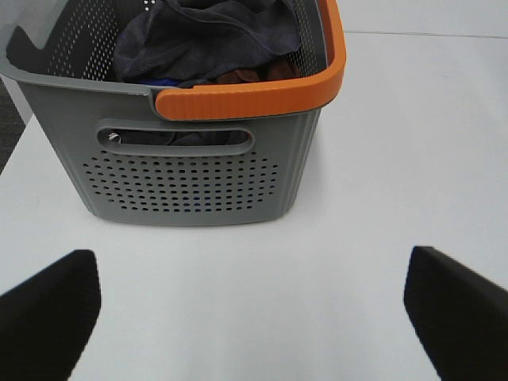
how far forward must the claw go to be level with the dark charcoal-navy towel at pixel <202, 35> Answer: 34.5 cm along the approach axis.
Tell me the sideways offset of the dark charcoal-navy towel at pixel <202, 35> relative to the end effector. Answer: Probably 4.9 cm left.
